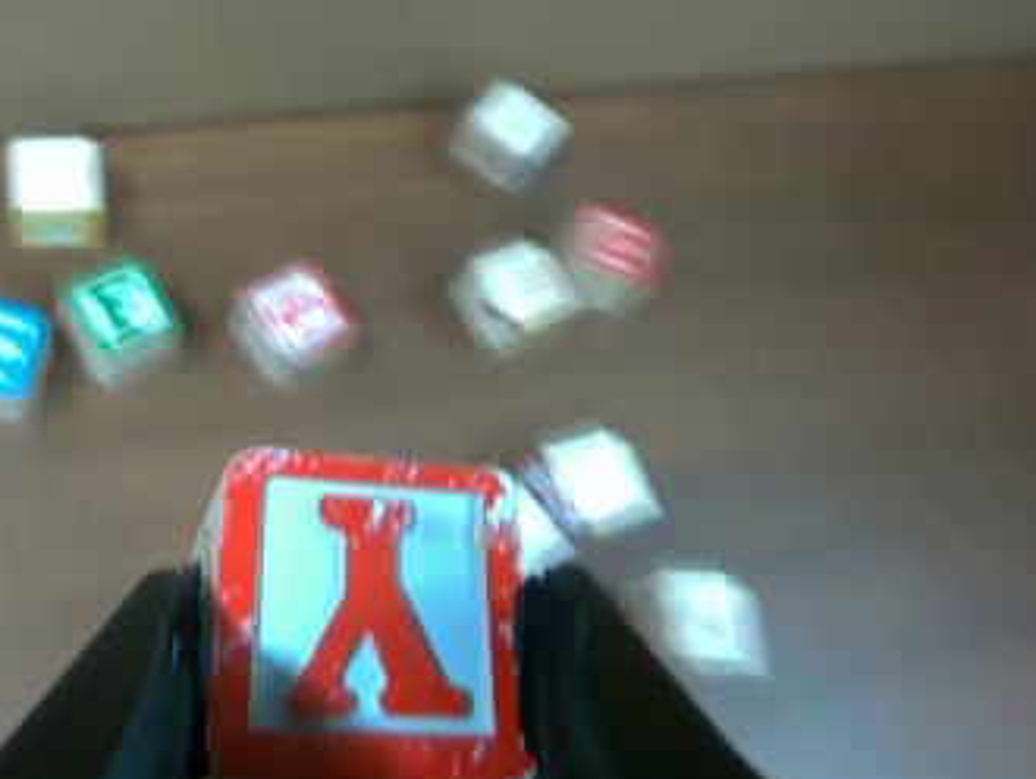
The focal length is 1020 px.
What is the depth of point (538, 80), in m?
0.490
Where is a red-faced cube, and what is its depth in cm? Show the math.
Pixel: (356, 544)
Edges: (215, 617), (513, 617)
Span in the image = 513 - 215 = 298 px
True span ~ 2.8 cm
Distance = focal length * true span / span in the image = 1020 * 2.8 / 298 = 9.6 cm
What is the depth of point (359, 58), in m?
0.434
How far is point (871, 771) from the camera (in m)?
0.377
